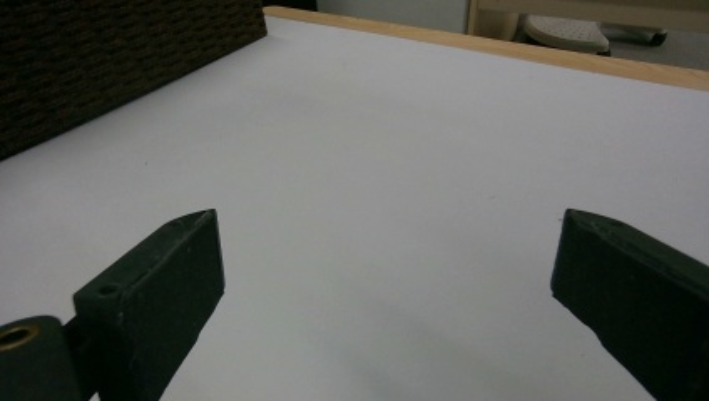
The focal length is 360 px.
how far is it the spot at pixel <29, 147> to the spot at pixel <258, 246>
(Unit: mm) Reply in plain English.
A straight line from the spot at pixel <29, 147> to the spot at pixel <258, 246> would be 299 millimeters long.
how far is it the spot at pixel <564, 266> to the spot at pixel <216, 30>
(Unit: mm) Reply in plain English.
A straight line from the spot at pixel <564, 266> to the spot at pixel <216, 30> would be 498 millimeters long.
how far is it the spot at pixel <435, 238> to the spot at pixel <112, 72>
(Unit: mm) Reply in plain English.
A straight line from the spot at pixel <435, 238> to the spot at pixel <112, 72> would be 386 millimeters long.
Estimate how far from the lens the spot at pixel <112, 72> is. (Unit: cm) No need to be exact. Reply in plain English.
The range from the camera to the spot at pixel <112, 72> is 39 centimeters.
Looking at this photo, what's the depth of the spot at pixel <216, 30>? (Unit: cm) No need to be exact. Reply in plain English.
The spot at pixel <216, 30> lies at roughly 47 centimeters from the camera.
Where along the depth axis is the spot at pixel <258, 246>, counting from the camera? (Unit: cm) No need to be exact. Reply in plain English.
The spot at pixel <258, 246> has a depth from the camera of 24 centimeters.
